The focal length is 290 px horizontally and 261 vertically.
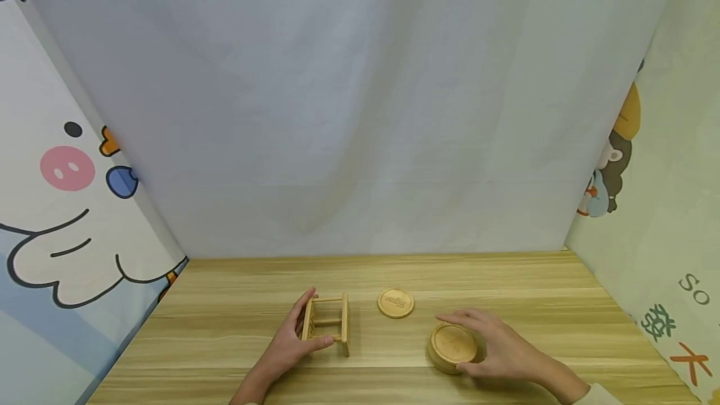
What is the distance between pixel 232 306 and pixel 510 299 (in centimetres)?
61.6

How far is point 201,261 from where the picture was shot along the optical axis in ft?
2.535

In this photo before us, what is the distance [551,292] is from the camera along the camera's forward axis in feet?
2.076

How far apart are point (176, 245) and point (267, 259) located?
23.6 centimetres

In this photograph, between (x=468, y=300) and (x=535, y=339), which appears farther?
(x=468, y=300)

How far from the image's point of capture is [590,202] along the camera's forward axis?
65.4 centimetres

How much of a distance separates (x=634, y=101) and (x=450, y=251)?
0.494m

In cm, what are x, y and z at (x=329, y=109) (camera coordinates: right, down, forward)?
(-7.1, -20.8, 57.3)

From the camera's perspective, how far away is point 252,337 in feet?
1.912

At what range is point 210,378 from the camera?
0.510 metres

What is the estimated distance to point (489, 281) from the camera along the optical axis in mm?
663

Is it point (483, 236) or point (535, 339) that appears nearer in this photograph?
point (535, 339)

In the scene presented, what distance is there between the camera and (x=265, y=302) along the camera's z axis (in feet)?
2.142

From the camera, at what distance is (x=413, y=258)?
739mm

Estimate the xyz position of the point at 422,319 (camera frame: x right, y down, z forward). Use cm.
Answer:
(12.0, 26.7, 59.5)

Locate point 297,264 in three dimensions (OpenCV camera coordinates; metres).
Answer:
(-0.176, 0.176, 0.750)

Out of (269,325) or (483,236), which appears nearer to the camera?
(269,325)

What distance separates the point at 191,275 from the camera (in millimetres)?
730

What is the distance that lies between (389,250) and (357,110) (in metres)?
0.395

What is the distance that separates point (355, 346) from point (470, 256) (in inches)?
14.74

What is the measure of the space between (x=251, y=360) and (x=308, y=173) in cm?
43.0
